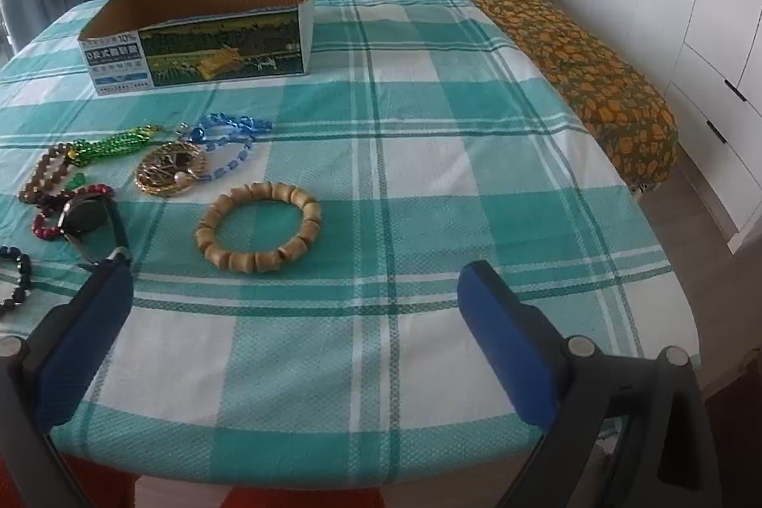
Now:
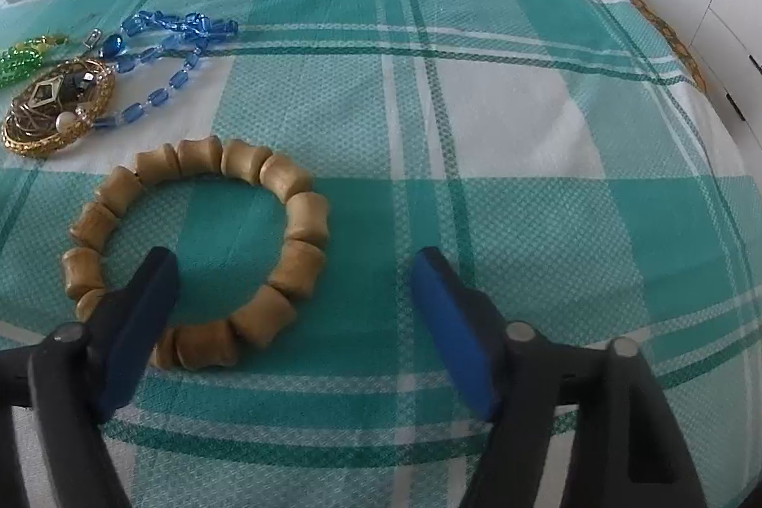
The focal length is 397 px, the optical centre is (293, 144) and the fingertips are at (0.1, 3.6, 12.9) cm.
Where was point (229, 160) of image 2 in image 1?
[276, 191]
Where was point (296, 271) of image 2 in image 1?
[307, 231]
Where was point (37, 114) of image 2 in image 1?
[163, 172]
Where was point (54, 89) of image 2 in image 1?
[172, 160]
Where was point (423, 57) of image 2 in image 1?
[375, 138]
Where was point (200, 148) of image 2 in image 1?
[262, 186]
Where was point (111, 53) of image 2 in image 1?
[197, 139]
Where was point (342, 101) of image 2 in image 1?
[330, 164]
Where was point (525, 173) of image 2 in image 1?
[424, 194]
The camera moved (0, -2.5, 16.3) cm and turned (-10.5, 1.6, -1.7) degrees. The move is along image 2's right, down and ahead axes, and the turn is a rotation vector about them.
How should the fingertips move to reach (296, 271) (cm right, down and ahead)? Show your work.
Match in image 1: (307, 231)
Lens distortion: small
With the camera's turn undone = (307, 231) rotated by (10.5, -1.6, 1.7) degrees = (294, 157)
Disparity in y = 157 − 271 = -114 px
Pixels from centre = 157 − 144 = 13 px
Depth = (focal length × move down − pixels from centre × move ahead) ÷ disparity = (397 × (-2.5) − 13 × 16.3) ÷ (-114) = (-992.5 − 211.9) ÷ (-114) = -1204.4 ÷ (-114) = 10.6 cm
Right of the camera = (x − centre x) × depth ÷ focal length = (296 − 293) × 10.6 ÷ 397 = 0.1 cm
Down from the camera = (y − centre y) × depth ÷ focal length = (271 − 144) × 10.6 ÷ 397 = 3.4 cm
From the fingertips = (right, down, depth) − fingertips = (0.1, 3.4, 10.6) − (0.1, 3.6, 12.9) = (0.0, -0.2, -2.3) cm
Between the fingers? yes
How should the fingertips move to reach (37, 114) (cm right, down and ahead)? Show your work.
Match in image 1: (163, 172)
Lens distortion: too large to triangulate
Depth by eye ≈ 16.0 cm
Right of the camera ≈ -12.2 cm
Down from the camera ≈ -1.4 cm
From the fingertips = (right, down, depth) − fingertips = (-12.2, -1.4, 16.0) − (0.1, 3.6, 12.9) = (-12.3, -5.0, 3.1) cm
Between the fingers? no
